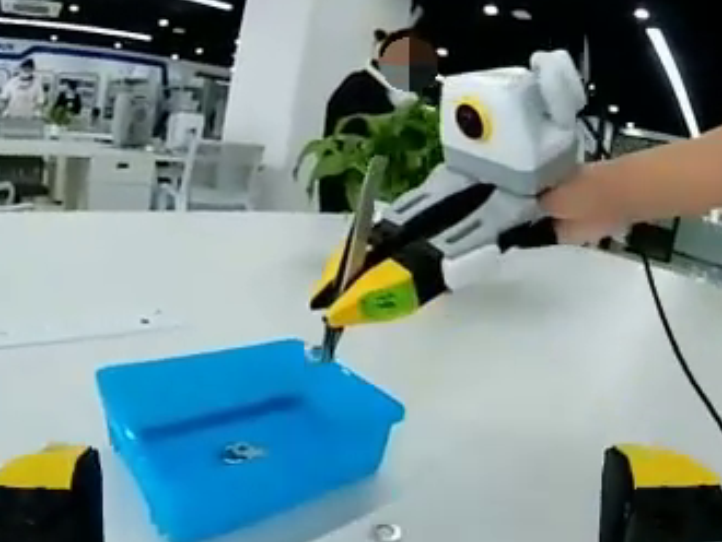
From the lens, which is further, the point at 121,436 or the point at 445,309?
the point at 445,309

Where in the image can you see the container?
(274, 488)

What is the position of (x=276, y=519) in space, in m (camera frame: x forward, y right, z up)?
(0.236, -0.047, -0.144)

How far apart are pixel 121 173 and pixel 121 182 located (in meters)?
0.05

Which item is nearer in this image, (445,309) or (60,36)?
(445,309)

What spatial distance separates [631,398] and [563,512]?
0.800 ft

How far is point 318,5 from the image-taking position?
295.5cm

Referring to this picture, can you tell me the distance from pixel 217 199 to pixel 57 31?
437.6 centimetres

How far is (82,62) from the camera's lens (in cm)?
466.5

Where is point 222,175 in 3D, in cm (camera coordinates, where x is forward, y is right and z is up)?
(256.7, -80.9, 55.1)

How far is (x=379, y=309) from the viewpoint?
241 millimetres

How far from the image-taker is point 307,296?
0.63 meters

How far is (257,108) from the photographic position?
10.957 feet

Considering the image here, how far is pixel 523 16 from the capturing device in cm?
378.4

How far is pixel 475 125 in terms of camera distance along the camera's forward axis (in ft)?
0.81

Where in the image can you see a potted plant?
(394, 147)

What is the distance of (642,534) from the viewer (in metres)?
0.07

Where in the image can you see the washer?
(390, 532)

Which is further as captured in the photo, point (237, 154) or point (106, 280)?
point (237, 154)

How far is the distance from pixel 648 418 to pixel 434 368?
243 mm
